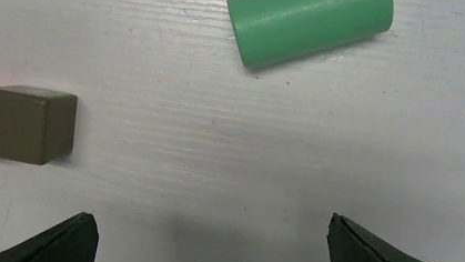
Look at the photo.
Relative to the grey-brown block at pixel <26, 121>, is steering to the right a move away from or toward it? away from
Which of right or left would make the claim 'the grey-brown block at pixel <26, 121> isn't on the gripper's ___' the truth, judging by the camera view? right
